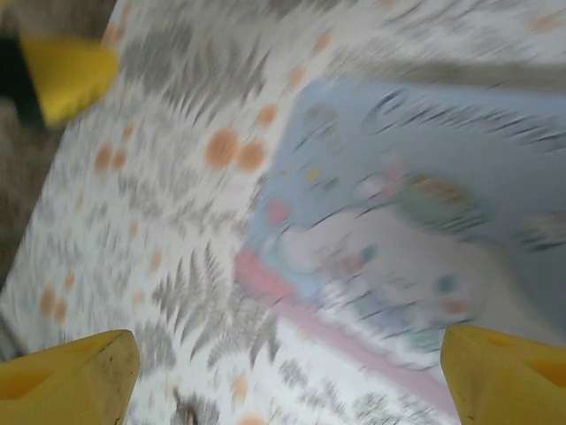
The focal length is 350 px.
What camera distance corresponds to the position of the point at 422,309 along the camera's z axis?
139 millimetres

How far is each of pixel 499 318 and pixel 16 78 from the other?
11.71 inches

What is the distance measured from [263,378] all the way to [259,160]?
17.6 centimetres

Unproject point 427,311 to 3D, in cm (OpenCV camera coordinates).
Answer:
(5.7, 4.0, 13.8)

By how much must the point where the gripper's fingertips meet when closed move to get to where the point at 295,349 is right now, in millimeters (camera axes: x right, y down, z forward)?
(6, 62, 153)

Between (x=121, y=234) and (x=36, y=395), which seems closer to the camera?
(x=36, y=395)

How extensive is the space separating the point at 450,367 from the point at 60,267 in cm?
49.9

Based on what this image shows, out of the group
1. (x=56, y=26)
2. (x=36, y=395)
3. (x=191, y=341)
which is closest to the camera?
(x=36, y=395)

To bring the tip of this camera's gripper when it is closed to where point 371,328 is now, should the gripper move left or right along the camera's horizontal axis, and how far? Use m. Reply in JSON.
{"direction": "right", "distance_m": 0.036}

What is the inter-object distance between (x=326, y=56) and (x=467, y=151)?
0.187 metres

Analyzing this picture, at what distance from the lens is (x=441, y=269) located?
13.8 centimetres

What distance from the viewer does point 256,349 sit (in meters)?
0.263

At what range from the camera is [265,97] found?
0.318m

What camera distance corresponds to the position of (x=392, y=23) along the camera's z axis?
26.3cm

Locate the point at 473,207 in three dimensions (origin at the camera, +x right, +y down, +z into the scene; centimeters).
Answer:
(7.5, -0.2, 13.7)

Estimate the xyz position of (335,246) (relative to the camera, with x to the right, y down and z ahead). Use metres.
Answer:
(0.024, 0.016, 0.166)

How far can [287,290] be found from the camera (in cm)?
17.6

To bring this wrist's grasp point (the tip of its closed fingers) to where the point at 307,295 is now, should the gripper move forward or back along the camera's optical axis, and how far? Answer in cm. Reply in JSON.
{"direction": "forward", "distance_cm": 7.6}

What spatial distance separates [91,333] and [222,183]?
0.235 meters

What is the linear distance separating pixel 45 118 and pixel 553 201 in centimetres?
28.2

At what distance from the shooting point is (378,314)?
0.149 meters

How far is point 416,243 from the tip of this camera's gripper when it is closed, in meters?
0.079

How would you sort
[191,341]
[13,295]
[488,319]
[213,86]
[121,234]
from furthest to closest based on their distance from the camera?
[13,295] > [121,234] > [213,86] > [191,341] > [488,319]

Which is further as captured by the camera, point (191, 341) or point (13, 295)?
point (13, 295)

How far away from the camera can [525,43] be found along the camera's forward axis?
0.687 ft

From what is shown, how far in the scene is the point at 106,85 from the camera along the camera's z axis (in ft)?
0.782

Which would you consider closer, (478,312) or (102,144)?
(478,312)
